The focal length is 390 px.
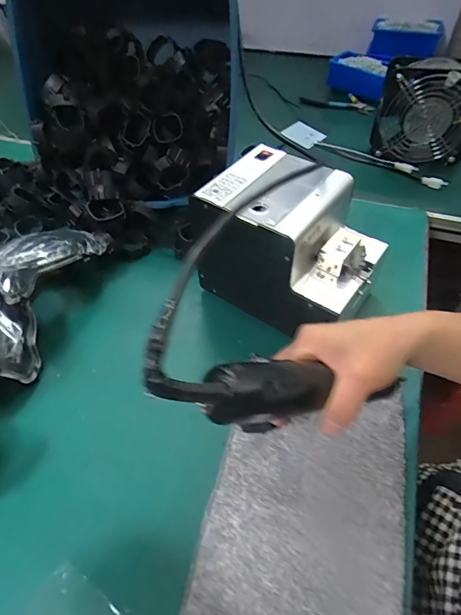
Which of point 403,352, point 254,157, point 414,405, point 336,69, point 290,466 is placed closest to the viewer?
point 403,352

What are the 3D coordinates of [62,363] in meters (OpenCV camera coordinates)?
(-0.190, 0.063, 0.439)

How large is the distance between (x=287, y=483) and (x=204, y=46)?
58.9 cm

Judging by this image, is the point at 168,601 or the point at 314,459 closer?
the point at 168,601

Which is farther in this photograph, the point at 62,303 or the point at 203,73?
the point at 203,73

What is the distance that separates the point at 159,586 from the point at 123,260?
0.383 m

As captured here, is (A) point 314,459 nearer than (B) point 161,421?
Yes

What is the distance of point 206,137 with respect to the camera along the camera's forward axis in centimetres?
57.6

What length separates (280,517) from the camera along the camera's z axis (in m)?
0.327

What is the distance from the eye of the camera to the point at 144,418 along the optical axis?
0.402 meters

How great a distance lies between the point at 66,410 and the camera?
40.8cm

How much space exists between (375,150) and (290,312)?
40.8 cm

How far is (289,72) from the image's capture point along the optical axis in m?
0.878

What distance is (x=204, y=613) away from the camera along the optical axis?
0.942 feet

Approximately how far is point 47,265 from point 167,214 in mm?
182

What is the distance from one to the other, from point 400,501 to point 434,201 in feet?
1.661

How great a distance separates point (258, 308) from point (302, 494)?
20.1cm

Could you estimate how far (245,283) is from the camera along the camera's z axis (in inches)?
17.50

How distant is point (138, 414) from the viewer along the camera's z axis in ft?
1.327

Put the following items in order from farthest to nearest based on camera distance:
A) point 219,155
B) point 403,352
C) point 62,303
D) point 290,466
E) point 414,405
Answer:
point 219,155 → point 62,303 → point 414,405 → point 290,466 → point 403,352

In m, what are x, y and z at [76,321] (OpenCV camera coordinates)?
(-0.189, 0.017, 0.478)

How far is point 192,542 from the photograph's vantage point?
1.098 feet

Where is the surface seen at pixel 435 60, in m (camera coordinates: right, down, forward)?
(0.297, -0.357, 0.559)
